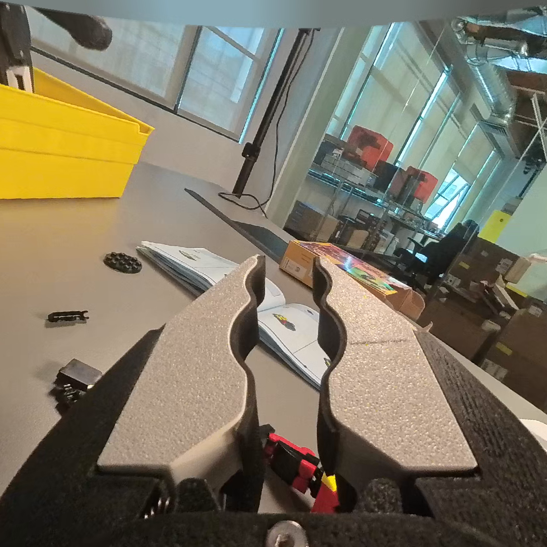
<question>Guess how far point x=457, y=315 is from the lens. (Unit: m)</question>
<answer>Depth: 2.658 m.</answer>
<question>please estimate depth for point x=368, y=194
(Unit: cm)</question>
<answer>Close to 434.6 cm.</answer>
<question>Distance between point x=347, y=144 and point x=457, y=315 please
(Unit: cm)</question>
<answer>approx 219.7 cm</answer>
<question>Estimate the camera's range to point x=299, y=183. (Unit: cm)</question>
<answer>Close to 382.0 cm.</answer>
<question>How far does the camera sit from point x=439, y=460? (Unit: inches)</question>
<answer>The camera is 2.4 in from point x=439, y=460.</answer>
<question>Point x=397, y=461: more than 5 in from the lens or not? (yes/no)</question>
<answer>no</answer>
